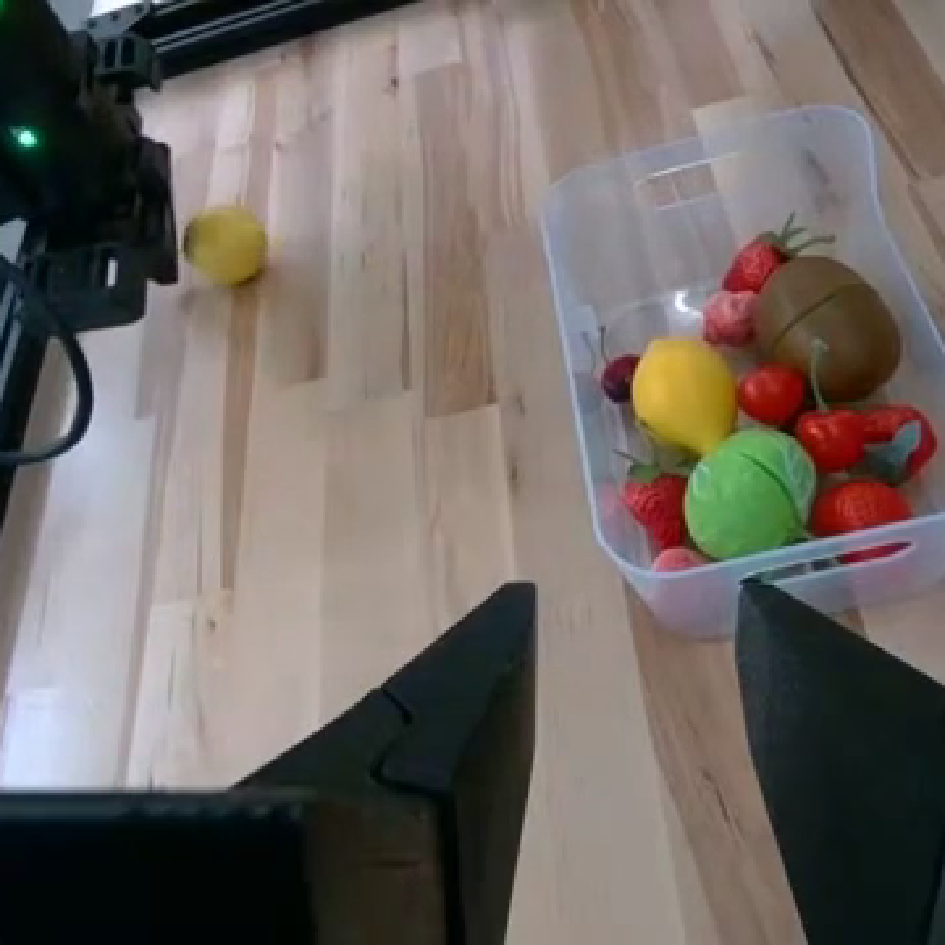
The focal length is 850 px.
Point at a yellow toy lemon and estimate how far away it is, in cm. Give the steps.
Pixel: (221, 234)
Opposite edges: (202, 269), (253, 217)
Span in the image = sqrt((253 - 202)**2 + (269 - 217)**2) = 73 px
True span ~ 4.1 cm
Depth = focal length * true span / span in the image = 850 * 4.1 / 73 = 47.7 cm
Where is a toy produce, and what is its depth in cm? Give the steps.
Pixel: (754, 476)
Opposite edges: (686, 507), (813, 476)
Span in the image = sqrt((813 - 686)**2 + (507 - 476)**2) = 131 px
True span ~ 4.7 cm
Depth = focal length * true span / span in the image = 850 * 4.7 / 131 = 30.5 cm
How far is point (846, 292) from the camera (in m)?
0.33
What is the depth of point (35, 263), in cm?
38.5
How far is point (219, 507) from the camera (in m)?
0.41
